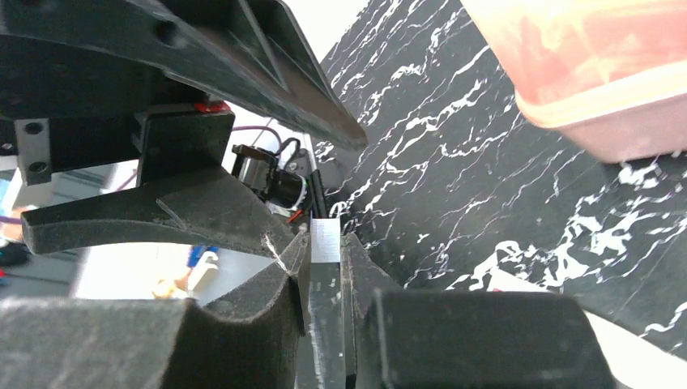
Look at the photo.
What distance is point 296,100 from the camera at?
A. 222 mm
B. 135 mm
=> B
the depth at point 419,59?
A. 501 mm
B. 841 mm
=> A
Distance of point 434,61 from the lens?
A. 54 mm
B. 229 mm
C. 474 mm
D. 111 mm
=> C
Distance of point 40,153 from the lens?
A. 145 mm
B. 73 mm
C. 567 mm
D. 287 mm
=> A
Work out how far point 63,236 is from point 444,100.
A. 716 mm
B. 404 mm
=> B
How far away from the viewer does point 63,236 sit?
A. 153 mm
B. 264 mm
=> A
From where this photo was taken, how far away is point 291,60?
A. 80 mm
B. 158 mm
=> B
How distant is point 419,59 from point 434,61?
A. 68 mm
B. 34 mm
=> B
